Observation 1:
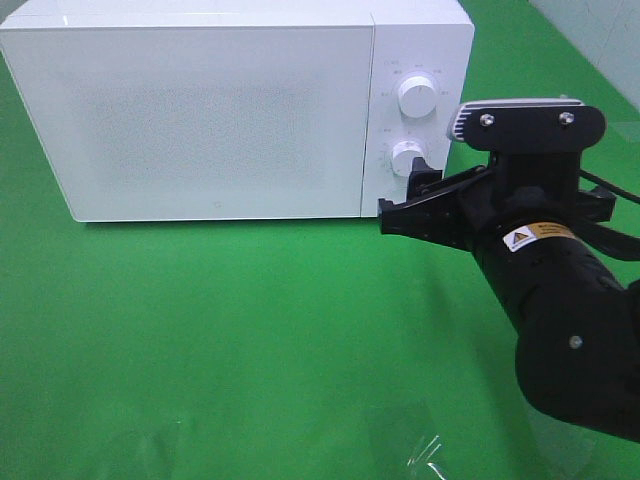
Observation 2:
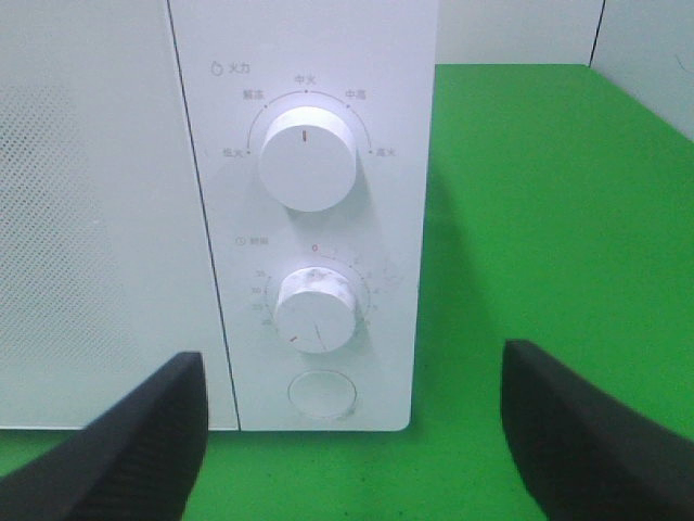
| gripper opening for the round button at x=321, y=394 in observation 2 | 3.5 centimetres |
